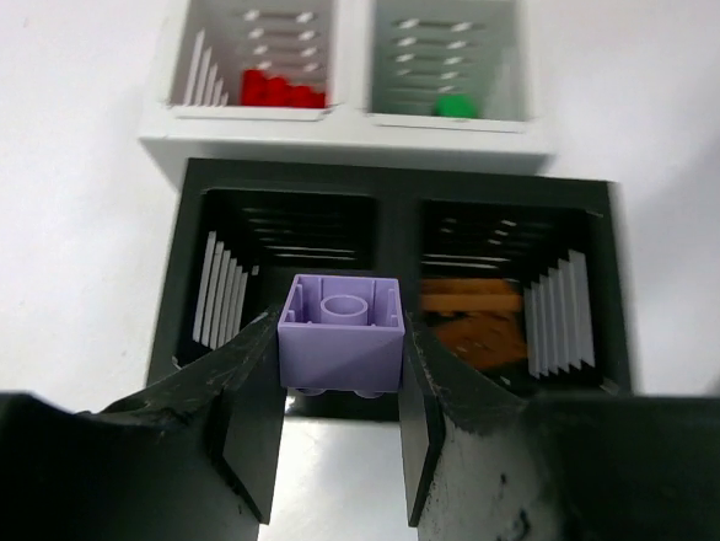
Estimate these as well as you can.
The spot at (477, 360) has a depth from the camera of 28 cm.
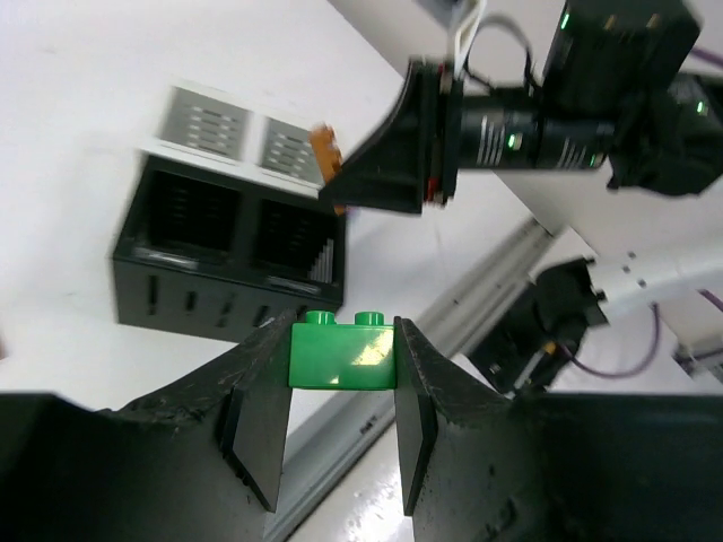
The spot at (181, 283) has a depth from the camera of 35 cm.
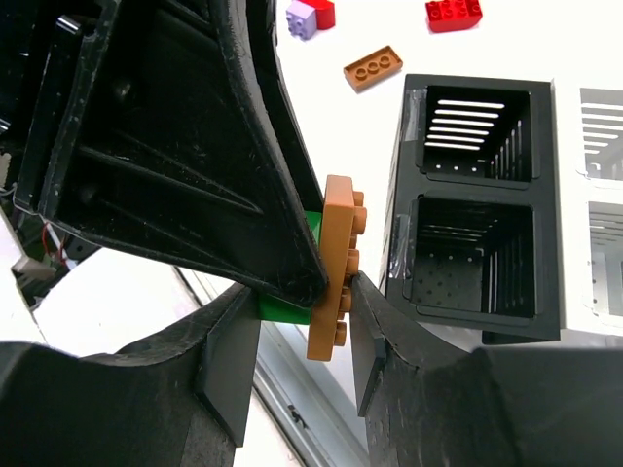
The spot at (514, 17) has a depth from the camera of 46 cm.
